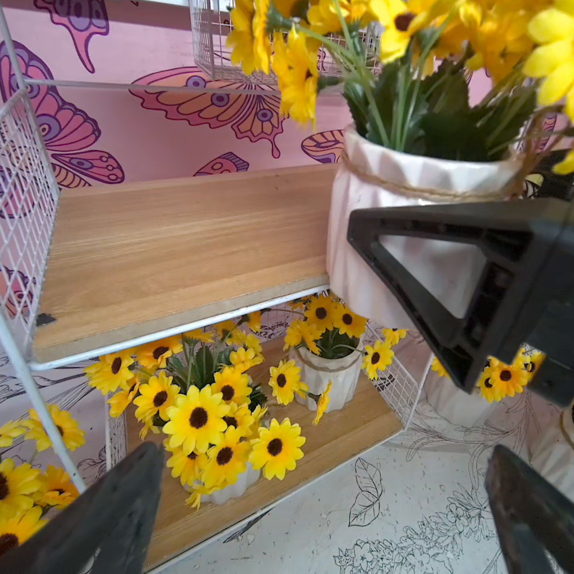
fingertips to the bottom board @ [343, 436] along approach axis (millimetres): 195
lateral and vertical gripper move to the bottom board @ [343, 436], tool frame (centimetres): 2.1 right, 23.5 down
